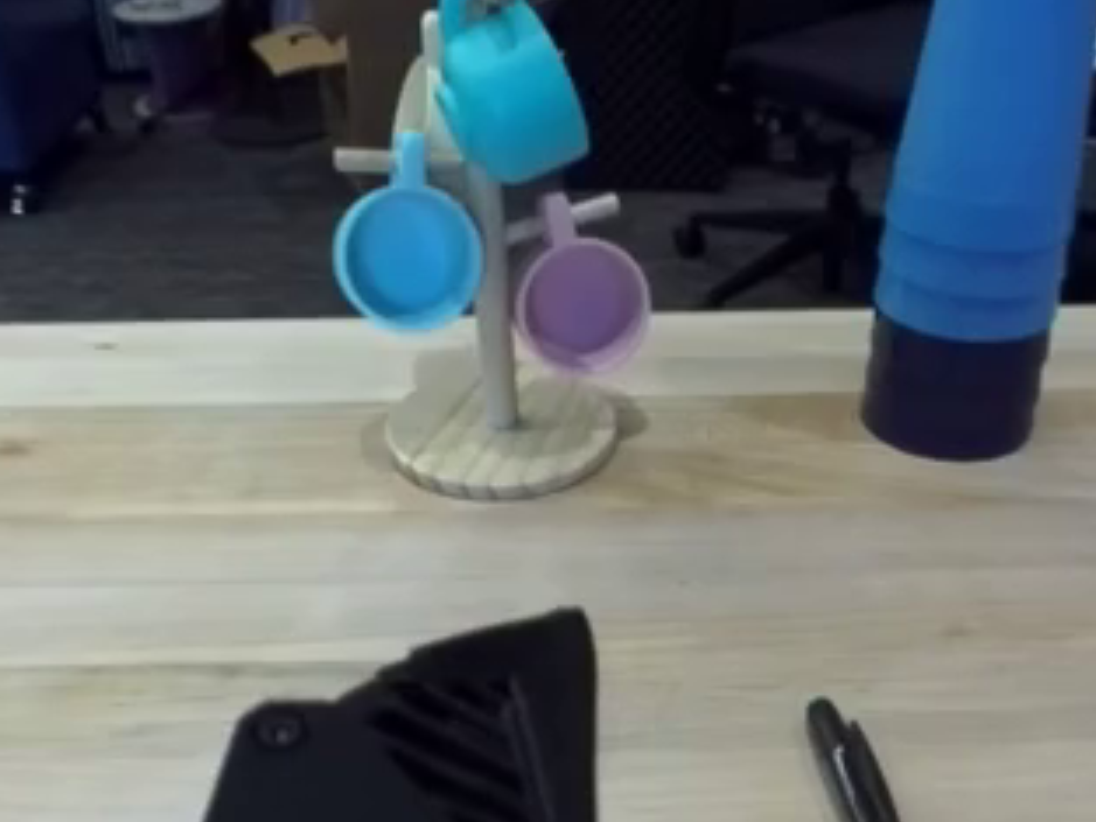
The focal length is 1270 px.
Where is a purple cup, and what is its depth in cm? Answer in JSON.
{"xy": [586, 295], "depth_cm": 53.2}
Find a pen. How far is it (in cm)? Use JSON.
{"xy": [835, 736], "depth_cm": 40.2}
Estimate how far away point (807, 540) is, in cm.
50.2
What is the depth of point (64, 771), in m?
0.407
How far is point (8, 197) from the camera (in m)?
3.257
